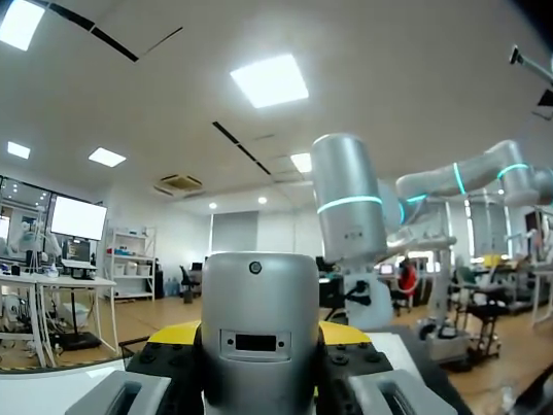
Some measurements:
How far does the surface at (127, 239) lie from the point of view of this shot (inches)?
I'd say 164in.
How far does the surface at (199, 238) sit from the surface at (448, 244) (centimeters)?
Around 612cm.
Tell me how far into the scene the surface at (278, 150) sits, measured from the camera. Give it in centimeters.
I'd estimate 322cm.
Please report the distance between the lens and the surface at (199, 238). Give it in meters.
About 6.20m from the camera.
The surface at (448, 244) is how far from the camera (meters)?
I'd say 1.54m.
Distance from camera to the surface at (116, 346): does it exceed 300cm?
No.
